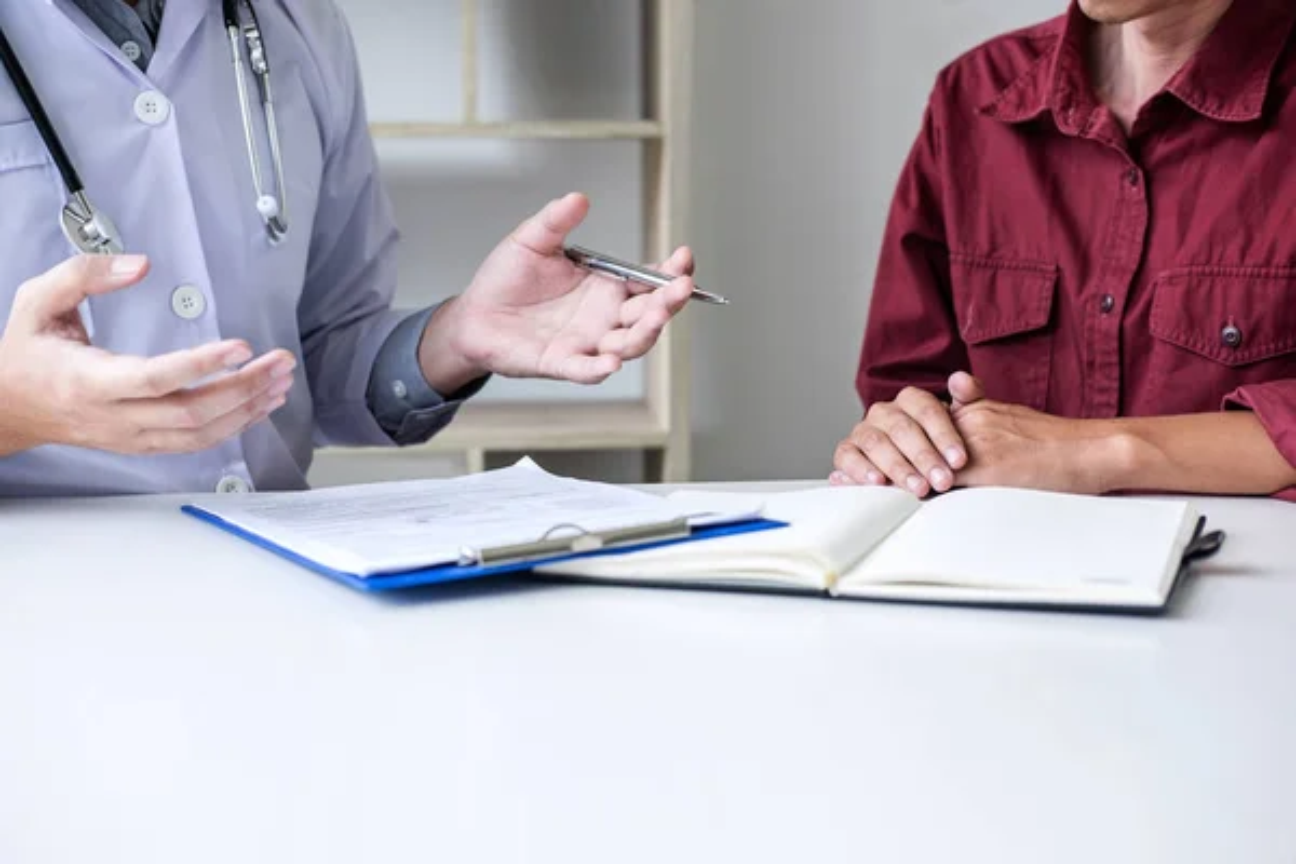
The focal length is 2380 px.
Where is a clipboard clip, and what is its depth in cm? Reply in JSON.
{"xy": [573, 543], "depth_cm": 124.0}
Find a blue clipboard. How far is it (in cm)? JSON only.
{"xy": [469, 569], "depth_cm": 120.0}
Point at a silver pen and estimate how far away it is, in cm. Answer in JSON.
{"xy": [631, 273], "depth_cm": 153.7}
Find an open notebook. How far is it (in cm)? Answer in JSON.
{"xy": [934, 551], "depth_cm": 124.2}
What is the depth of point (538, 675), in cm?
109.2
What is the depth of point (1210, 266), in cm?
182.7
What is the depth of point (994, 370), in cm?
195.2
